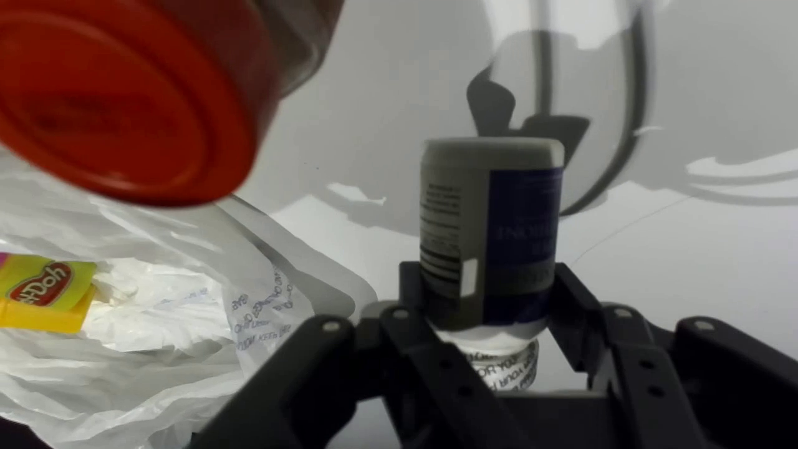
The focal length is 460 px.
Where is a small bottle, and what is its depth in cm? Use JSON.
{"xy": [491, 176], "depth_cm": 12.6}
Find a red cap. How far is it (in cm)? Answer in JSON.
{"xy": [139, 85], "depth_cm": 6.2}
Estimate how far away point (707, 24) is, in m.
0.16
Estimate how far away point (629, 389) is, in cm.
8.8
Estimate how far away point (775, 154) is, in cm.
20.9
